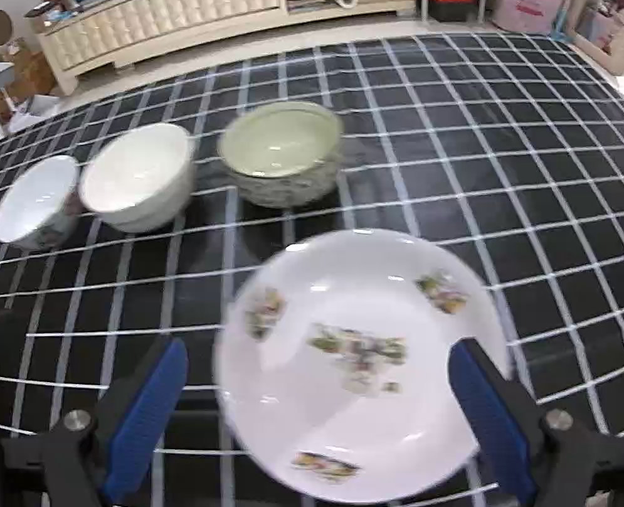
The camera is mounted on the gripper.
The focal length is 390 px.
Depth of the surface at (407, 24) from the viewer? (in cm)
Its depth is about 143.4 centimeters.

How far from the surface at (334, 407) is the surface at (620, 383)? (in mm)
Looks like 212 millimeters.

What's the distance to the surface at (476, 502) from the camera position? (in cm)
Around 17.9 centimeters.

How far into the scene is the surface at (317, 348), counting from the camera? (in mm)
Depth: 249 millimeters.

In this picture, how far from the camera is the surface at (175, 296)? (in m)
Depth: 0.292 meters.

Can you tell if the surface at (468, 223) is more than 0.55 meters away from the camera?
no

